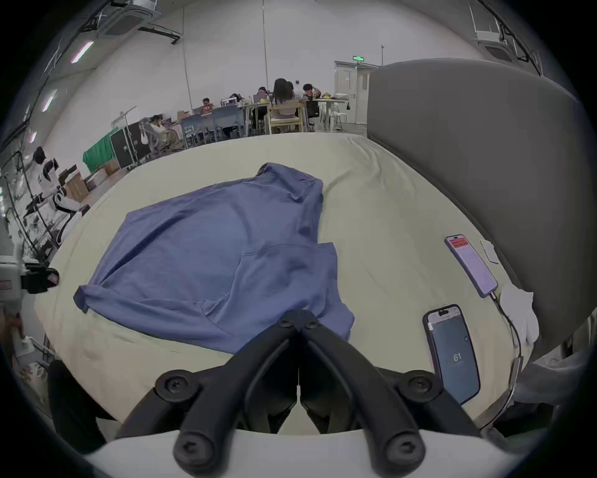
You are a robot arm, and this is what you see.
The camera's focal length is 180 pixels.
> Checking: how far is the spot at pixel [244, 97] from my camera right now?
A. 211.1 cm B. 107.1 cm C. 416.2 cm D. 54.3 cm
C.
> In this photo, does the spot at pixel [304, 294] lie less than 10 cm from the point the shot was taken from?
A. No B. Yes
A.
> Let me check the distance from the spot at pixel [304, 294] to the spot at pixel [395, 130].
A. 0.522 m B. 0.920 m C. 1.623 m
B.
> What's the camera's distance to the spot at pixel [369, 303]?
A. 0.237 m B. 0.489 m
A.
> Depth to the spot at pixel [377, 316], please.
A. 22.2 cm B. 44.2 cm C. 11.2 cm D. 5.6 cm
A.
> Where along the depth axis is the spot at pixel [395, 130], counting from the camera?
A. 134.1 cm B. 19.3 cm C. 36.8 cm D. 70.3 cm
D.
